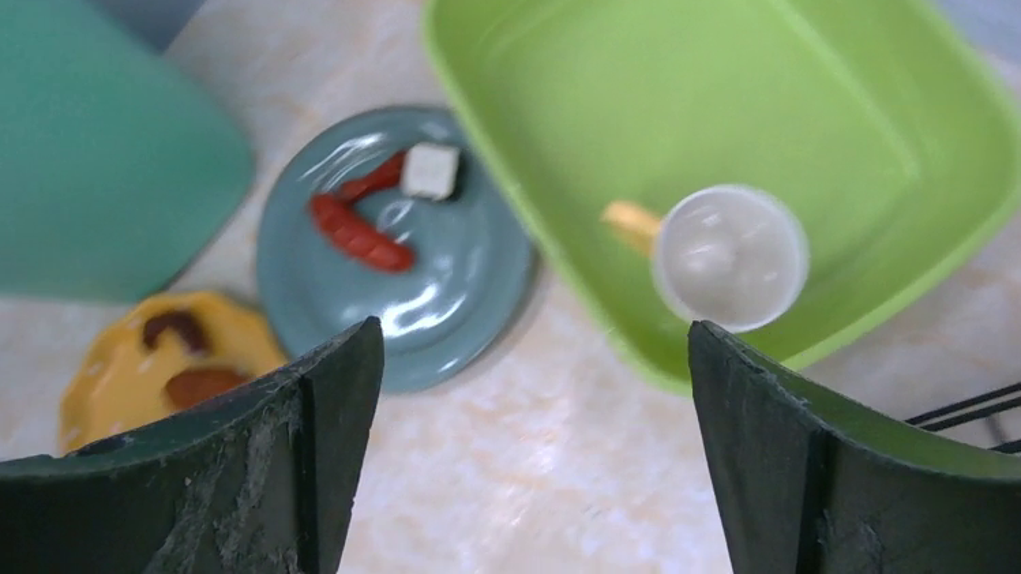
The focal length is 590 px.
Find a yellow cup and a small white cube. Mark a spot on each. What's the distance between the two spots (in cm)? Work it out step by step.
Yellow cup: pixel (731, 257), depth ≈ 33.6 cm
Small white cube: pixel (430, 171), depth ≈ 43.3 cm
Gap across the image ≈ 20.2 cm
Depth gap = 43.3 - 33.6 = 9.7 cm
Straight-line distance = √(gap across the image² + depth gap²) = √(20.2² + 9.7²) = 22.4 cm
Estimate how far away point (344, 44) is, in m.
0.505
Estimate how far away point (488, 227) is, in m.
0.443
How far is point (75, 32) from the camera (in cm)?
32.1
